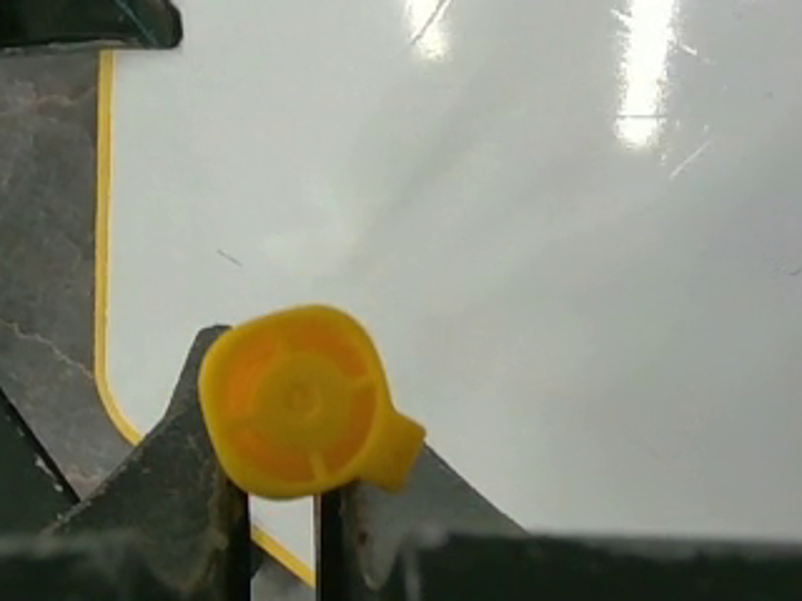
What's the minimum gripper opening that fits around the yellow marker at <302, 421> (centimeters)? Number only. 1.6
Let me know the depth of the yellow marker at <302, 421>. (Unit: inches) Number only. 3.5
